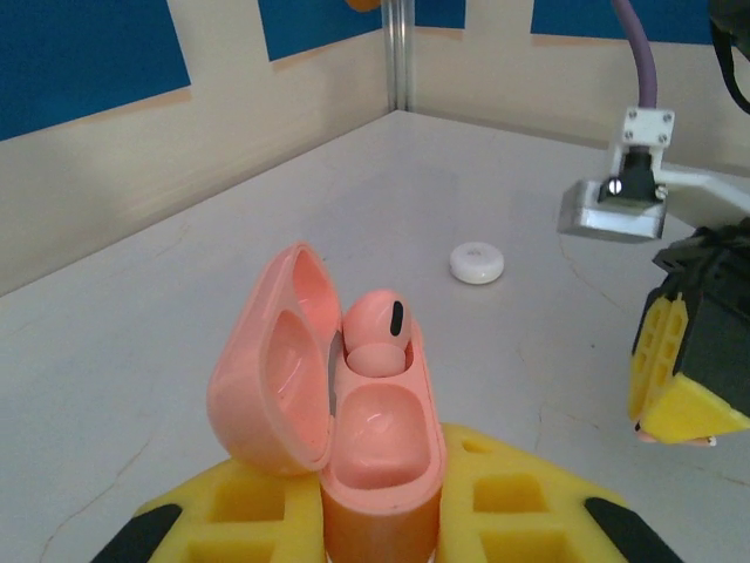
Find the true width of the seated earbud at 379,321.
1.4 cm
gripper aperture needed for the small white round disc?
Options: 4.7 cm | 7.8 cm
4.7 cm
Between the lid at 270,413 and the seated earbud at 379,321, what's the distance?
Options: 1.0 cm | 1.9 cm | 7.7 cm | 3.9 cm
3.9 cm
Which lies at the greater depth: the lid at 270,413 or the seated earbud at 379,321?
Options: the seated earbud | the lid
the seated earbud
